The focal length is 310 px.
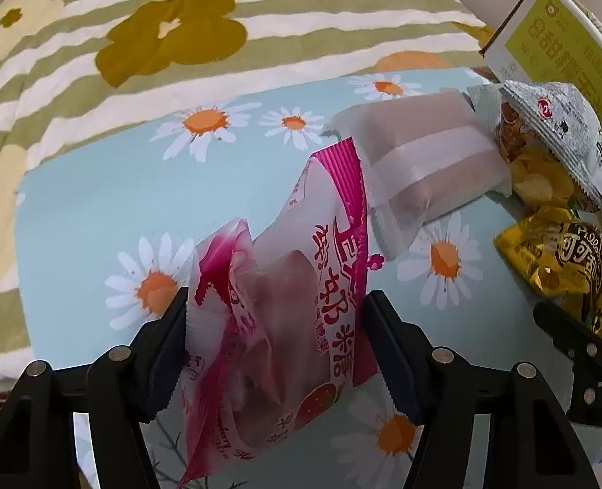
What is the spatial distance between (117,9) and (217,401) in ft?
2.22

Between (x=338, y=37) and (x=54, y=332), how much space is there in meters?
0.58

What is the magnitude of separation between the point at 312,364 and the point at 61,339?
0.366 feet

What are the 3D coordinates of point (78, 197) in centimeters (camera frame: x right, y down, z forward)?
(-11.4, -2.2, 12.6)

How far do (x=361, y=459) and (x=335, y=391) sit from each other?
0.168ft

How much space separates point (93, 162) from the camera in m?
0.14

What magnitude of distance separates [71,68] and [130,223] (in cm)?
43.2

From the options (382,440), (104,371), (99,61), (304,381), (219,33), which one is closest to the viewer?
(104,371)

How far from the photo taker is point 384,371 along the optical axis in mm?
90

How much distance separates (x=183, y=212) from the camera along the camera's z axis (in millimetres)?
135

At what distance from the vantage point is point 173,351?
0.08 meters

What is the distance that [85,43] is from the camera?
1.136ft

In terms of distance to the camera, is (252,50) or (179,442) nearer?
(179,442)

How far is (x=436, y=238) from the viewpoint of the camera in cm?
15.8

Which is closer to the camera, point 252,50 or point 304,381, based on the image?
point 304,381

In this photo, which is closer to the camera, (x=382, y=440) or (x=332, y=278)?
(x=332, y=278)

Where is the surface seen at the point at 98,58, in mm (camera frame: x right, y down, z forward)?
(-317, -287, 338)

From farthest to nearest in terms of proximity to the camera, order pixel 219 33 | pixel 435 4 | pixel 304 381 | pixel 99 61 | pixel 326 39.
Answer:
pixel 435 4
pixel 326 39
pixel 219 33
pixel 99 61
pixel 304 381

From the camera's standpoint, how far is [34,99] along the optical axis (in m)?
0.30

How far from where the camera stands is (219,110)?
0.17m

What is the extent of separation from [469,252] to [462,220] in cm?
2.0

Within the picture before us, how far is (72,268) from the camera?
11.4 cm

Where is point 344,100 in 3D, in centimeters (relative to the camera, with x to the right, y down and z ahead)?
(2.9, -9.3, 18.3)
